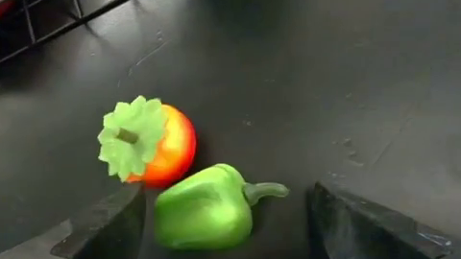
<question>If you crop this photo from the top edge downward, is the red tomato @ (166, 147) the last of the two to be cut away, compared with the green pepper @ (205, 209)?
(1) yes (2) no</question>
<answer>2</answer>
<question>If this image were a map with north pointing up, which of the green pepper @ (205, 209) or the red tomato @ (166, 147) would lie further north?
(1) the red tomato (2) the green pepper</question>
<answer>1</answer>
